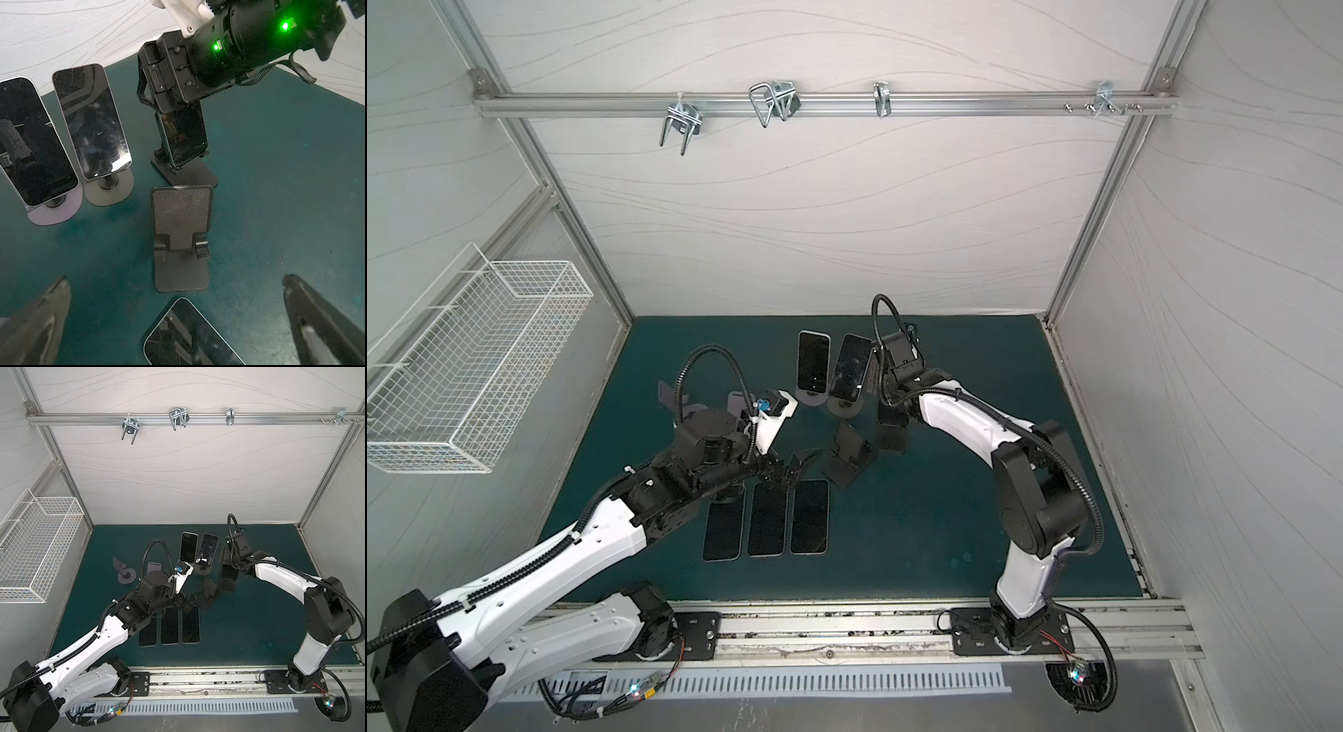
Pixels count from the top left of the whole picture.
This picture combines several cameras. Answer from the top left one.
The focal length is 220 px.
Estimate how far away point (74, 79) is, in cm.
30.0
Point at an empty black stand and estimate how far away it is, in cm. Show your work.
Location: (181, 234)
Opposite edges: (153, 239), (206, 237)
Apparent size = sqrt((206 - 153)^2 + (239 - 237)^2) = 53 px
Actual size: about 6.7 cm
Depth = focal length * actual size / apparent size = 220 * 6.7 / 53 = 27.8 cm
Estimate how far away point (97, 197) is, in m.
0.359
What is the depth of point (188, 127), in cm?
32.7
